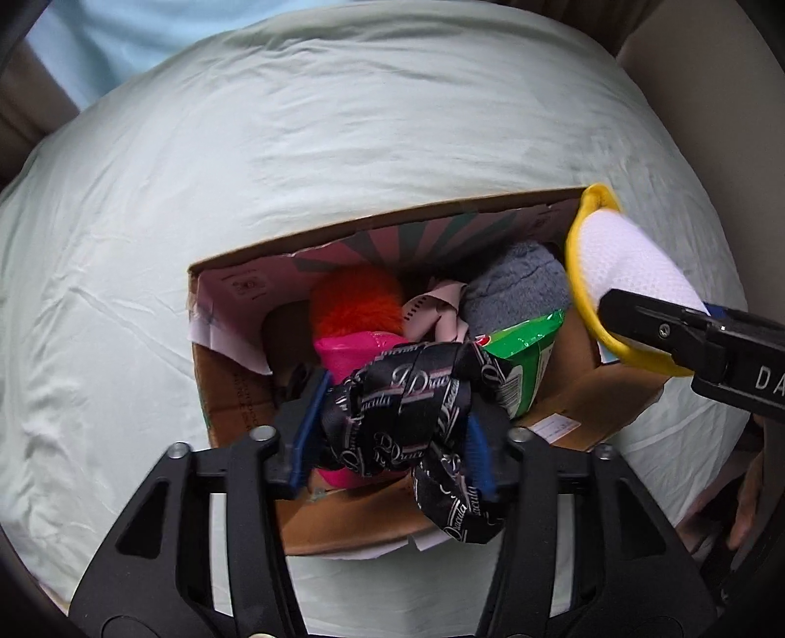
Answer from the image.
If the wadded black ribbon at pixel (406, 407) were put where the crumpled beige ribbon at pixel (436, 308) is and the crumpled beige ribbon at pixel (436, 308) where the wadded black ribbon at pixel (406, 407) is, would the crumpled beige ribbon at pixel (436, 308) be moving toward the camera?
yes
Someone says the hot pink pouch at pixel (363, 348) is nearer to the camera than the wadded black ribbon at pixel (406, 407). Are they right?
no
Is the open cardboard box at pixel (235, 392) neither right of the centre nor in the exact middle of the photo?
yes
